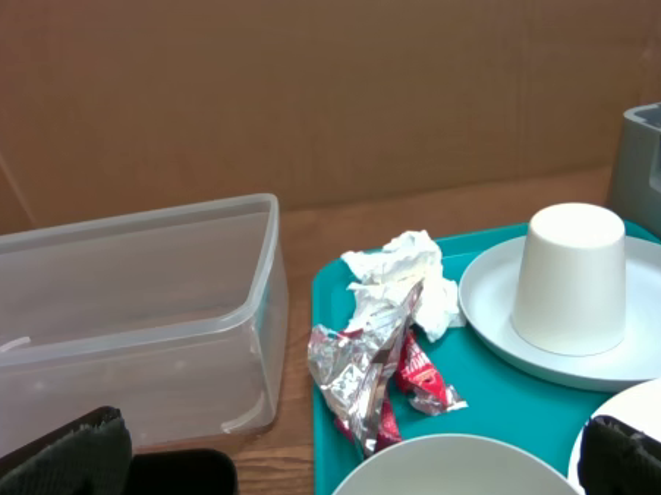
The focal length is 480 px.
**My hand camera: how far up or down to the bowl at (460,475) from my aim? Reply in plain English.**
Nudge it 0.119 m down.

